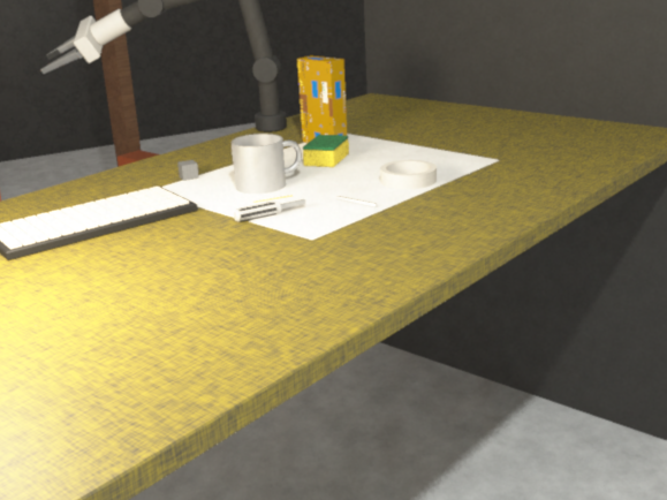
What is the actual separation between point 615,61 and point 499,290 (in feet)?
2.08

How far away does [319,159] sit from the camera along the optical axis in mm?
1560

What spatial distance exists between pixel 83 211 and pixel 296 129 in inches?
24.82

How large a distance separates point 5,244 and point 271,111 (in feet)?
2.47

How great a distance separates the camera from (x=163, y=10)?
178.8cm

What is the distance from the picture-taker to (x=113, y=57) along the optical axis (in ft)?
9.29

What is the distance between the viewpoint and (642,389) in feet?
6.34

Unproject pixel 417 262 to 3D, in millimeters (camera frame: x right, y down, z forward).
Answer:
(111, 16, 1127)

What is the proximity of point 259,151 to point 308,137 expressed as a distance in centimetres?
33.2

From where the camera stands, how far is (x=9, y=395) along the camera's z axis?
2.817 feet

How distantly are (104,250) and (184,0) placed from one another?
0.75 metres

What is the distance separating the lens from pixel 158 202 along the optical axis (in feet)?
4.50

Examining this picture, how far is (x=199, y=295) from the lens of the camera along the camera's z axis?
1.06 metres

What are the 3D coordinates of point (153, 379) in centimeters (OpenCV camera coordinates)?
(-18.3, 13.2, 87.4)

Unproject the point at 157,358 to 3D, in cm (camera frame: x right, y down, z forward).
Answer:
(-18.8, 11.6, 91.5)

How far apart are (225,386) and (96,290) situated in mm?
318

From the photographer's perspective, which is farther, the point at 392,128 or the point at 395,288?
the point at 392,128

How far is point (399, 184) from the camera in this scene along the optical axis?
1417 millimetres

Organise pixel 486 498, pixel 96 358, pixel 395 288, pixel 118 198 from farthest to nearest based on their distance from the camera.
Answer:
pixel 486 498 → pixel 118 198 → pixel 395 288 → pixel 96 358

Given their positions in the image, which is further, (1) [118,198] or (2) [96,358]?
(1) [118,198]

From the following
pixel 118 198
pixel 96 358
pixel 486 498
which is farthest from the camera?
pixel 486 498

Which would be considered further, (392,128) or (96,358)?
(392,128)

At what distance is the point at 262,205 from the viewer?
4.301 ft
